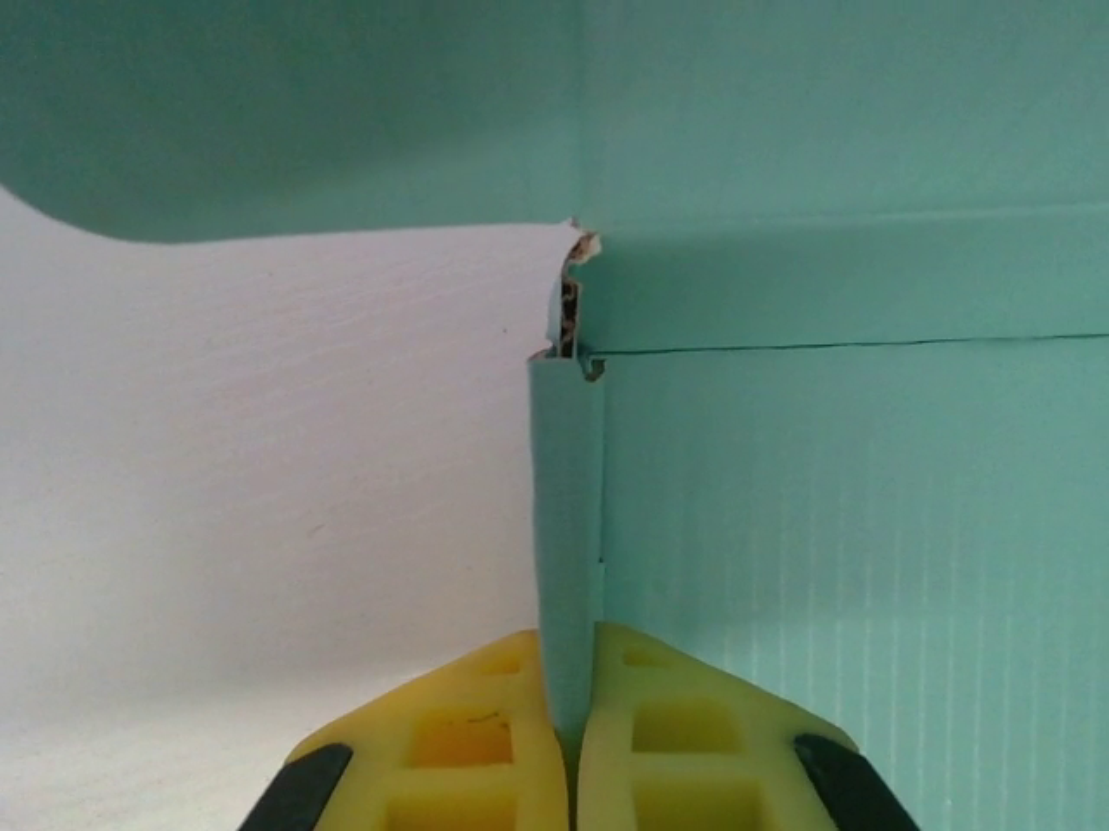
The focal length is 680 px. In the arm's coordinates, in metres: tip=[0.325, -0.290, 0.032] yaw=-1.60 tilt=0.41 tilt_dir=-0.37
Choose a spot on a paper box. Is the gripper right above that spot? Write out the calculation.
Paper box: pixel (822, 390)
Spot straight below the gripper: (547, 620)
Error right in the image ≈ 0.043 m
Error up in the image ≈ 0.037 m
Image right, in the arm's axes = (cos(yaw), sin(yaw)) = (cos(-1.60), sin(-1.60)) = (-0.029, -1.000)
Image up, in the arm's axes = (-sin(yaw), cos(yaw)) = (1.000, -0.029)
Move = error right · image right + error up · image up = 0.043 · (-0.029, -1.000) + 0.037 · (1.000, -0.029) = (0.036, -0.044) m
Target = tip + move = (0.325, -0.290) + (0.036, -0.044) = (0.361, -0.334) m
Length of the move = √(0.036² + (-0.044)²) = 0.057 m
Lined up (within 0.02 m)? 0.057 ≥ 0.02, so no
